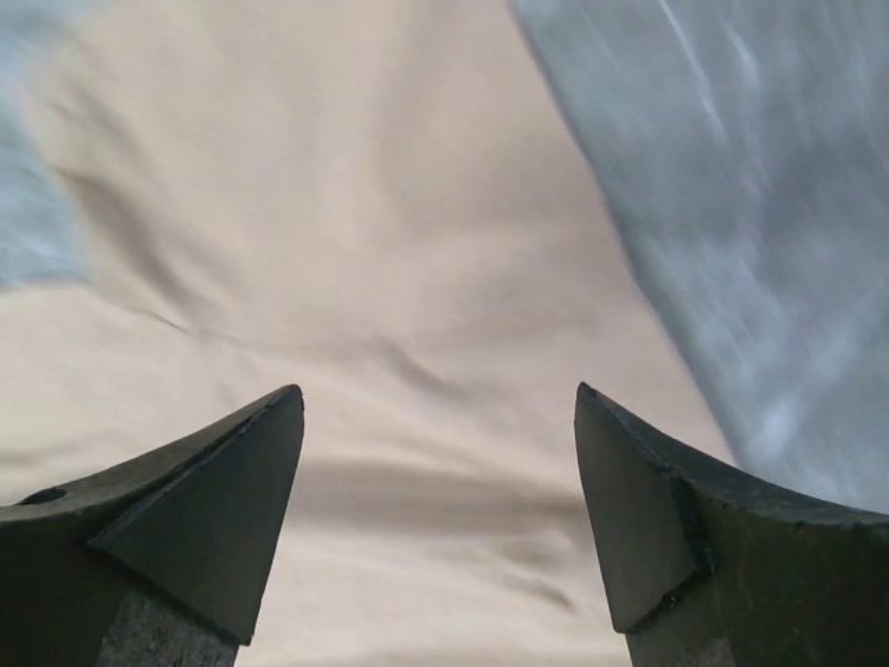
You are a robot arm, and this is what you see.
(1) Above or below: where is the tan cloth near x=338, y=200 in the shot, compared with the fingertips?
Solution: above
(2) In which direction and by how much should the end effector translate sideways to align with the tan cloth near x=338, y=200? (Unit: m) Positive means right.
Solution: -0.039
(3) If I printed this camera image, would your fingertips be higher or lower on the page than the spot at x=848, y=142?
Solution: lower
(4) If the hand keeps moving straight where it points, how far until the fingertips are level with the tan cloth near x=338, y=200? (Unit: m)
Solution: 0.085
